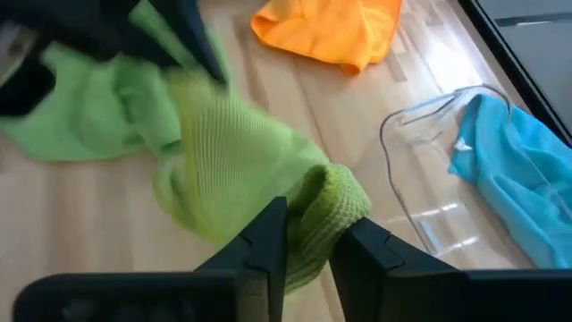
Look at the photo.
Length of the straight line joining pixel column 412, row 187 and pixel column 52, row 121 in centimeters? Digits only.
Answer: 42.8
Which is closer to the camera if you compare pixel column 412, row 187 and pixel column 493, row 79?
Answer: pixel column 412, row 187
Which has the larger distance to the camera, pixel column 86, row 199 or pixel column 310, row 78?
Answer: pixel column 310, row 78
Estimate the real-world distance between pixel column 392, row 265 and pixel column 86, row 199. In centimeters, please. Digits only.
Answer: 33.6
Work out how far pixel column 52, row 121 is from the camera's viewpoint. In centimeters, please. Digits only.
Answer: 31.7
